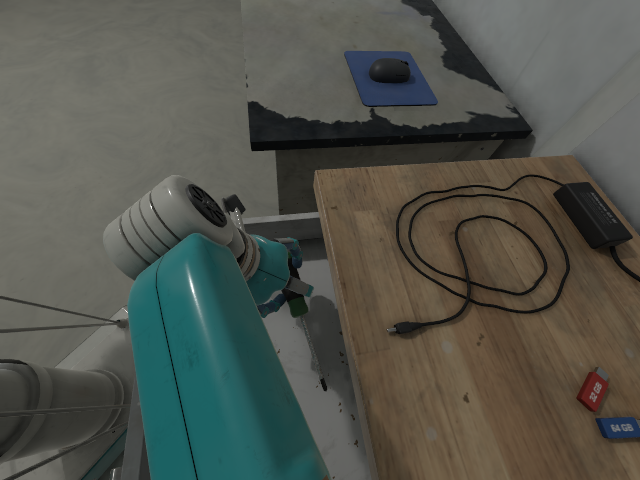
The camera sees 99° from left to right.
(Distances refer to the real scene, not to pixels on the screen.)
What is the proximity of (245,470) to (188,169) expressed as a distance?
1.546m

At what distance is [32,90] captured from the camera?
1603 mm

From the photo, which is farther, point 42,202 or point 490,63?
point 42,202

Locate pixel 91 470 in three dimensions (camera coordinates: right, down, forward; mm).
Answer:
(-557, 562, 667)

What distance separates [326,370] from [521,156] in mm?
714

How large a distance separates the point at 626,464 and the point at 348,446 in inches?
11.92

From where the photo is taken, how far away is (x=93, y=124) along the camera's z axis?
151.8cm

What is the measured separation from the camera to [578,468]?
27.7cm

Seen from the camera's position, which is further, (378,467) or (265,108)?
(265,108)

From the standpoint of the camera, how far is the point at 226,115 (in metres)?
1.656

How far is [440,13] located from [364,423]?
1187mm

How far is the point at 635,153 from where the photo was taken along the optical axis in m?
0.441

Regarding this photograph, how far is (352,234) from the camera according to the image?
0.387 m

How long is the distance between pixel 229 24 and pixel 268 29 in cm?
190.5

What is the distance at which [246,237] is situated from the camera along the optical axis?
27.1 cm

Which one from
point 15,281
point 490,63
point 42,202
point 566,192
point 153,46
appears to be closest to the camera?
point 566,192

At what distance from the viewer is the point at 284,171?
0.670m

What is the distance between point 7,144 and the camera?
54.95 inches

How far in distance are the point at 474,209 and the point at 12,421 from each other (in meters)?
0.832

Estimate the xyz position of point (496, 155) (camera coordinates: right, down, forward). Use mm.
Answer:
(504, -241, 780)

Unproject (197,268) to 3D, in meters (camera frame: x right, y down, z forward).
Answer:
(-0.072, 0.017, 0.160)

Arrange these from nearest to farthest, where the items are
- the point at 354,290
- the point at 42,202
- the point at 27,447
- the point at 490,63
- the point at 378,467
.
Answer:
the point at 378,467 < the point at 354,290 < the point at 27,447 < the point at 490,63 < the point at 42,202

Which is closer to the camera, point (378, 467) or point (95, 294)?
point (378, 467)
